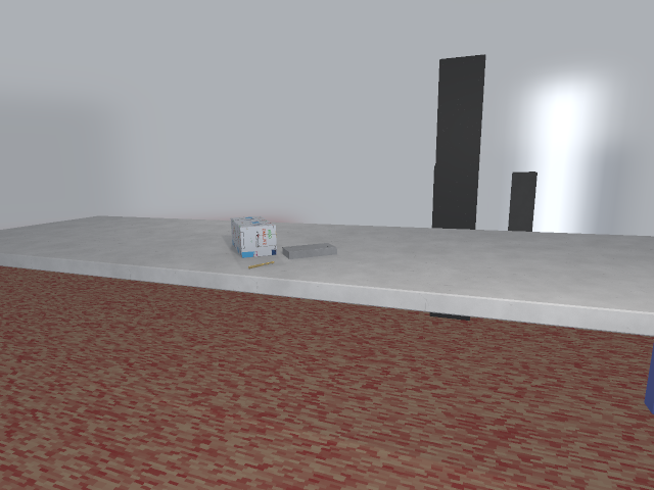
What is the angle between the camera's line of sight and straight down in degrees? 78
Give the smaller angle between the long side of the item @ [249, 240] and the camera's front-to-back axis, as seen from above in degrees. 20
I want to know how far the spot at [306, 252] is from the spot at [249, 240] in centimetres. 11.5
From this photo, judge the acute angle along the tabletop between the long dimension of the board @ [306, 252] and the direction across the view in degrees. 21
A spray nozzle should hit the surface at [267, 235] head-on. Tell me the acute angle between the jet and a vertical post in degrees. 90
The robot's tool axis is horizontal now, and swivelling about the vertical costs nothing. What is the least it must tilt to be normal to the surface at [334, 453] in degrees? 90
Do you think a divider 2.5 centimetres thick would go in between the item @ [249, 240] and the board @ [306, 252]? no
